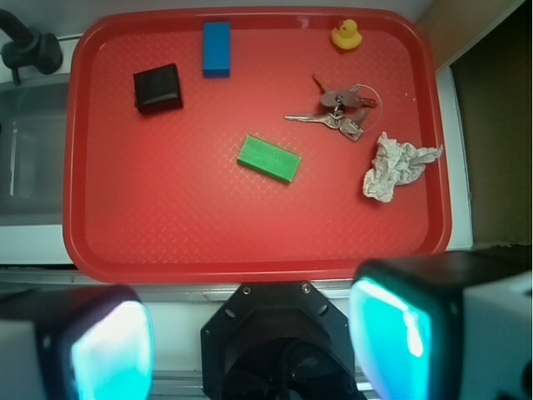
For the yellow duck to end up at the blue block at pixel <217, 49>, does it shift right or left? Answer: left
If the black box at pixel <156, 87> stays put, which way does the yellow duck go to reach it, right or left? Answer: left
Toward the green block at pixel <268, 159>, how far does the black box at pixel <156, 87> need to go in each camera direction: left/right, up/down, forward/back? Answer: 11.5cm to the right / 7.4cm down / 0.5cm forward
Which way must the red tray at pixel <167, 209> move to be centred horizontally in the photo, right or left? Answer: right
